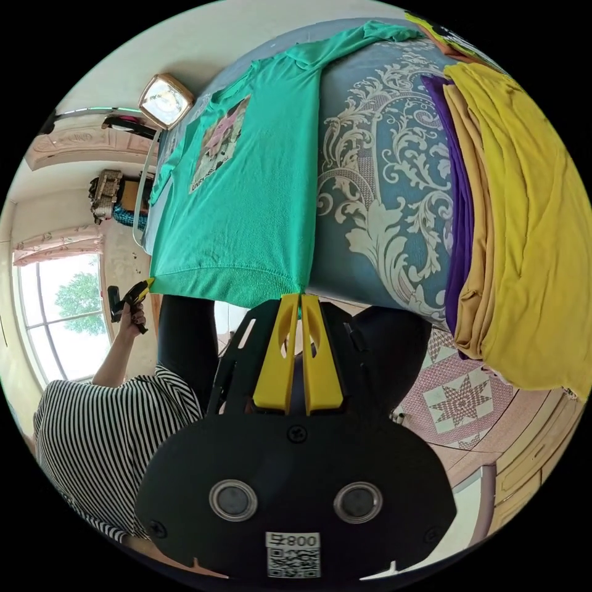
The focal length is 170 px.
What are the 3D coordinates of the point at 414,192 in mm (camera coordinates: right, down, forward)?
(179, -171, 202)

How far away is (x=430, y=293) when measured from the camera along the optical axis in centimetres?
20.6

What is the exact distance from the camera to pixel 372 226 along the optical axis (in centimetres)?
24.4

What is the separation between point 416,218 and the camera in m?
0.208

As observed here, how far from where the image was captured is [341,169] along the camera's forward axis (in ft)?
0.872

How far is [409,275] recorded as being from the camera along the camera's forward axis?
22.1cm

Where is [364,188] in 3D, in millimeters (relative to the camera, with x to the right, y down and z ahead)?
(110, -195, 248)

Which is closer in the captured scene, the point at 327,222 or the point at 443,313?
the point at 443,313

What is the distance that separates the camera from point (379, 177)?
8.96 inches

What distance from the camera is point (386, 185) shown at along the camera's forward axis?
0.224m

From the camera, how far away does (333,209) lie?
0.279 meters

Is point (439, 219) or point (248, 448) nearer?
point (248, 448)

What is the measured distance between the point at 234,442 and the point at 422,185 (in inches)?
13.58

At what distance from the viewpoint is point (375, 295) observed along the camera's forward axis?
10.47 inches

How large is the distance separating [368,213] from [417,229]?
0.271 feet

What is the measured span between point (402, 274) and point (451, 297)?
78mm

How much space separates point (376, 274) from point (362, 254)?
1.51 inches

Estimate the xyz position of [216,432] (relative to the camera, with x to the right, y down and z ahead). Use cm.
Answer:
(-2.8, 4.3, 4.4)

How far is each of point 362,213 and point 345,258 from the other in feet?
0.272

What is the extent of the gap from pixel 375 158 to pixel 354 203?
0.100 metres

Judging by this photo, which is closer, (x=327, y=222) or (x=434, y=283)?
(x=434, y=283)
